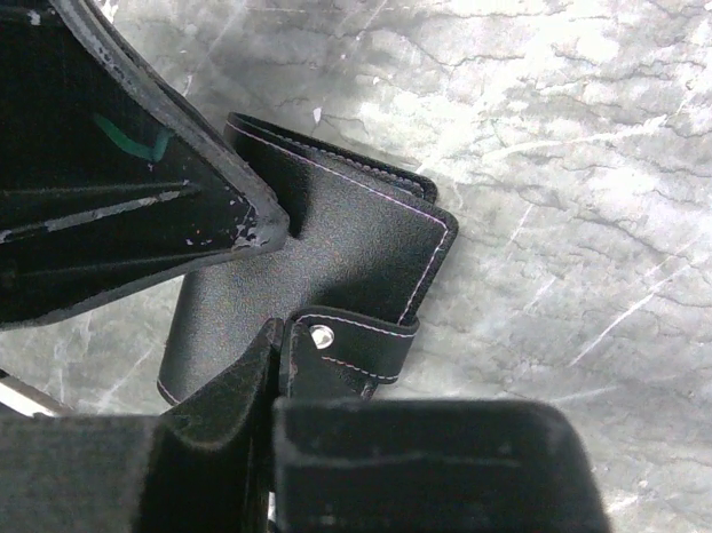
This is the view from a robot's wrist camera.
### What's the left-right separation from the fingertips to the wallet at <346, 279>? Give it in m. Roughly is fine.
0.02 right

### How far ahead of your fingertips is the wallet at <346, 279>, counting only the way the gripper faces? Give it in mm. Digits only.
16

